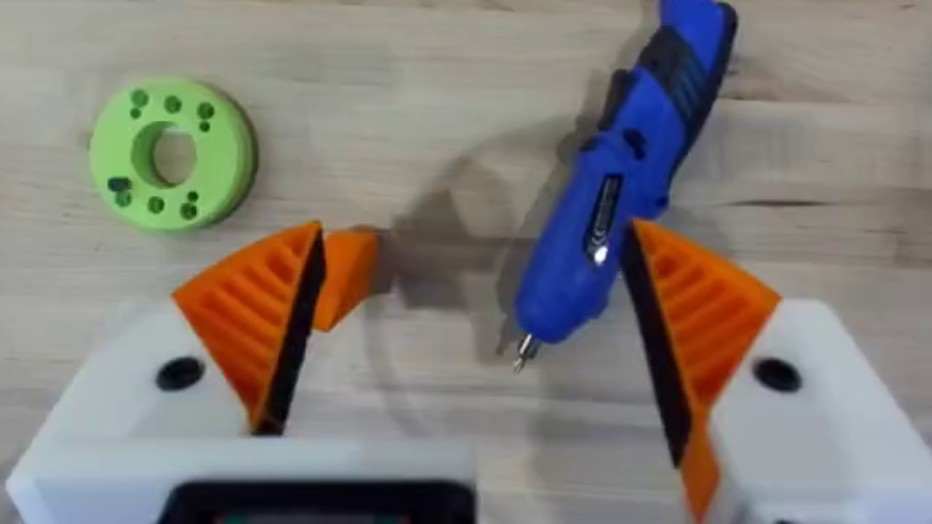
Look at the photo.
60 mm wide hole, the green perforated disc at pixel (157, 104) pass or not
no
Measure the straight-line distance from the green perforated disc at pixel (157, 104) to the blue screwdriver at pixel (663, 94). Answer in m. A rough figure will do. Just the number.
0.27
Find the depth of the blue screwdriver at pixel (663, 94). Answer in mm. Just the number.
322
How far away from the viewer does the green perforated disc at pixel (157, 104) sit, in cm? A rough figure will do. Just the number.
35
